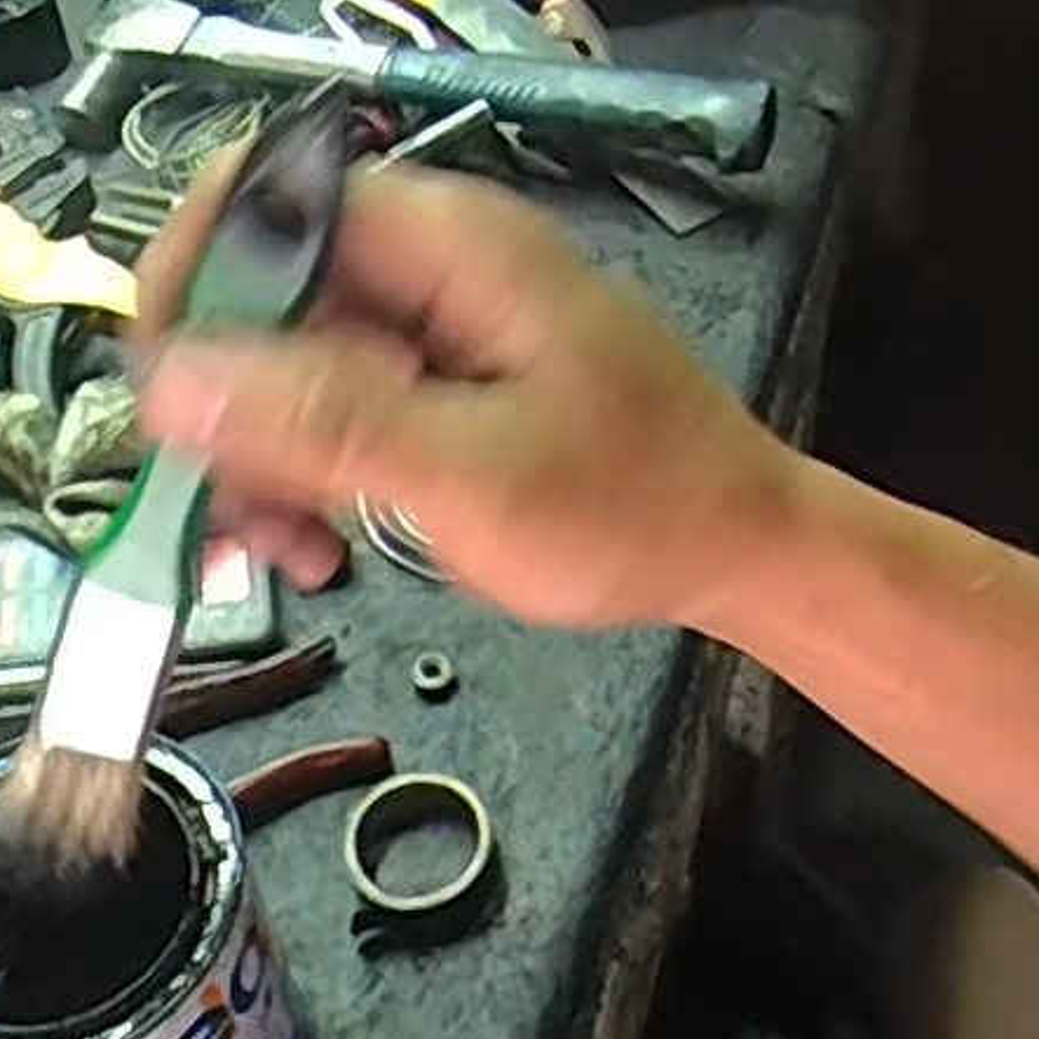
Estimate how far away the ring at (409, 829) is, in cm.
41.7
